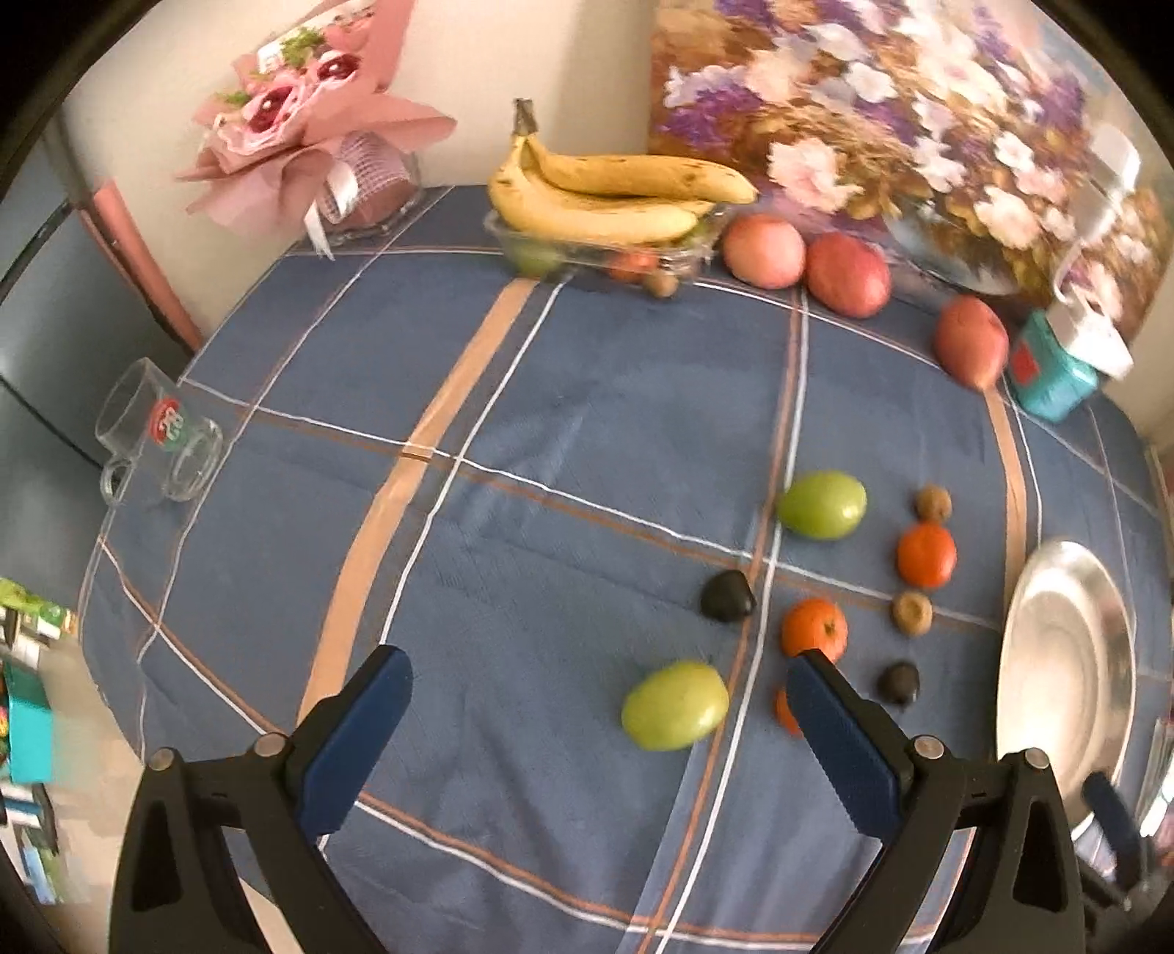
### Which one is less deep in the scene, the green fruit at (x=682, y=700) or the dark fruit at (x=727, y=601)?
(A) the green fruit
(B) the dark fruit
A

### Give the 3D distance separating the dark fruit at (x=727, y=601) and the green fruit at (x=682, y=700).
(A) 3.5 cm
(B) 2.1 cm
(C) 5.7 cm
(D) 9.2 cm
C

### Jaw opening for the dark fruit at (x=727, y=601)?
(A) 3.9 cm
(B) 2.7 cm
B

